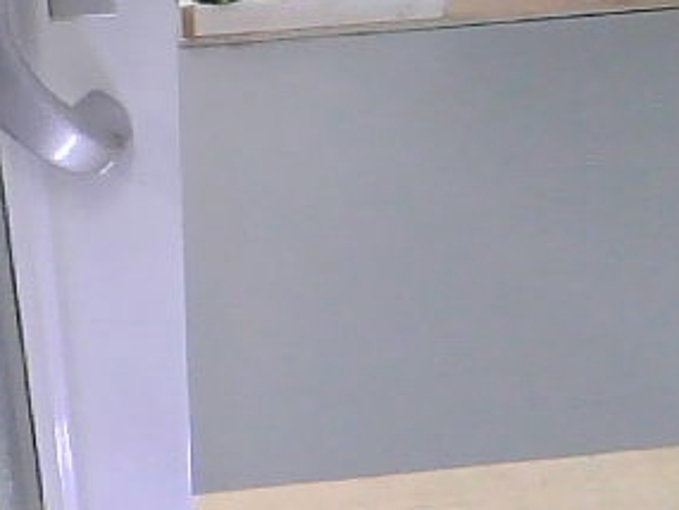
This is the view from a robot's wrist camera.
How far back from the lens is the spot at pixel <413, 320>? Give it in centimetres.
173.5 cm
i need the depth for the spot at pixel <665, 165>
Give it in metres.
2.173 m
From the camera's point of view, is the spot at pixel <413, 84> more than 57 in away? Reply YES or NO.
YES
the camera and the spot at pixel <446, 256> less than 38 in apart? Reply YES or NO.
NO
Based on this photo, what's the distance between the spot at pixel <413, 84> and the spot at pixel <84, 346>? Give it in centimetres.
195.4 cm
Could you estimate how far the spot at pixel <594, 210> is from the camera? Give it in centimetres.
202.3 cm
